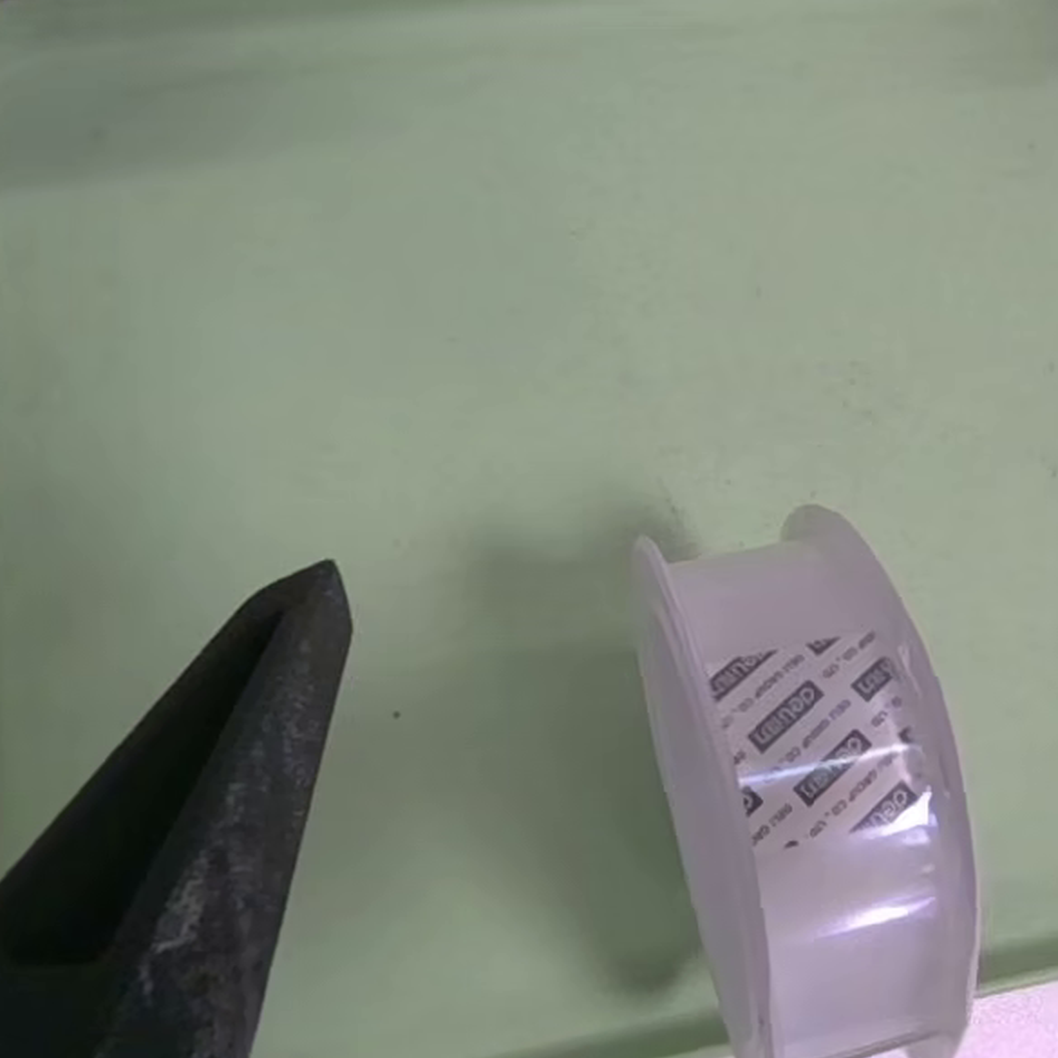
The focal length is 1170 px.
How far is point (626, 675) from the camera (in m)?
0.274
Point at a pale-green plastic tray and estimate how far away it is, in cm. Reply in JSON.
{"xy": [445, 283], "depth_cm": 28.5}
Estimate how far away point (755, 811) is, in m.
0.171
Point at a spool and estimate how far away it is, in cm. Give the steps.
Position in the image: (791, 684)
Edges: (756, 549), (880, 1051)
Size in the image = √((880 - 756)² + (1051 - 549)²) = 517 px
Actual size ≈ 8.4 cm
Distance = focal length · actual size / size in the image = 1170 · 8.4 / 517 = 19.0 cm
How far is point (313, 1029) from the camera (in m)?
0.252
